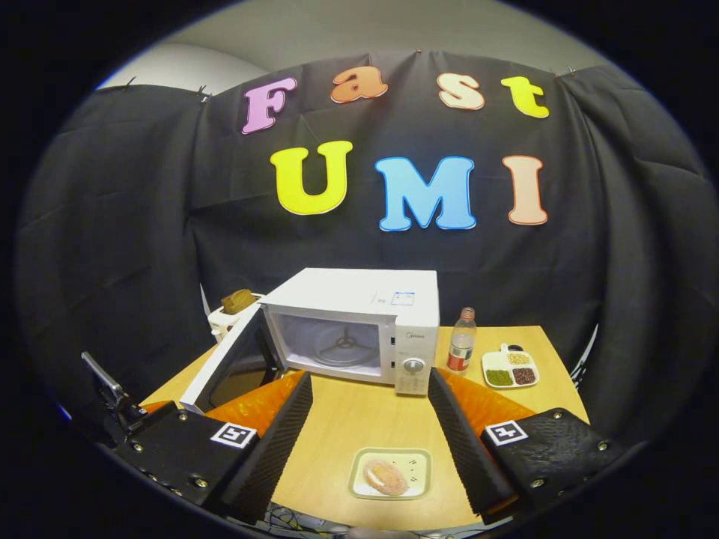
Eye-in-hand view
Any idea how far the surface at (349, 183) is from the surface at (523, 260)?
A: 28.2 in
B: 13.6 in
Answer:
A
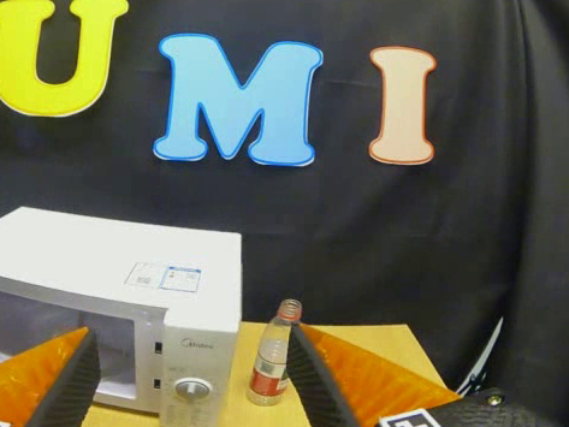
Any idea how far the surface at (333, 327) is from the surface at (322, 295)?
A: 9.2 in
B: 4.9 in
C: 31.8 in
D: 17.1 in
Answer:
B
